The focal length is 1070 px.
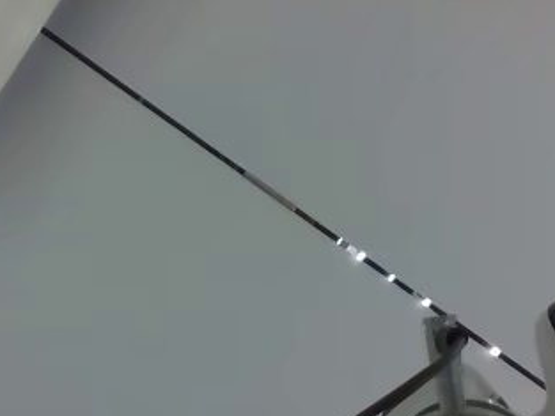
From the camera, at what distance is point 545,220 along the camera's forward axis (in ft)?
2.547

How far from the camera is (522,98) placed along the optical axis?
0.767 m

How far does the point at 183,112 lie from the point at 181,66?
32 millimetres

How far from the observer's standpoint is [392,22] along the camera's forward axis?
0.758 meters

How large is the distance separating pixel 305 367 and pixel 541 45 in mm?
278

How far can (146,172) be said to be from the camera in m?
0.762

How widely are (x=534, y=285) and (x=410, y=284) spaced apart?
0.088 metres

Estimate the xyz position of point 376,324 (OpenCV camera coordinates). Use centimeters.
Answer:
(7.2, 8.5, 77.9)

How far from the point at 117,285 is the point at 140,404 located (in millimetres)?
89

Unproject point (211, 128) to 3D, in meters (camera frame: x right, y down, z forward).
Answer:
(-0.046, -0.056, 0.759)

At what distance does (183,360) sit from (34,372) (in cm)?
10.8

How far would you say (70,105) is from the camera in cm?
75.5

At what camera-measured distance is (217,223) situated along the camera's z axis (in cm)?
76.7

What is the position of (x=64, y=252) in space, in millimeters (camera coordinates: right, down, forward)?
(-152, 31, 761)

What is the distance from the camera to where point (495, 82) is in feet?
2.509

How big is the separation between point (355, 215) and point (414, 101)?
0.088m

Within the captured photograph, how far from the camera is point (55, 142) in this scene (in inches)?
29.75

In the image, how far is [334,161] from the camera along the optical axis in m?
0.765
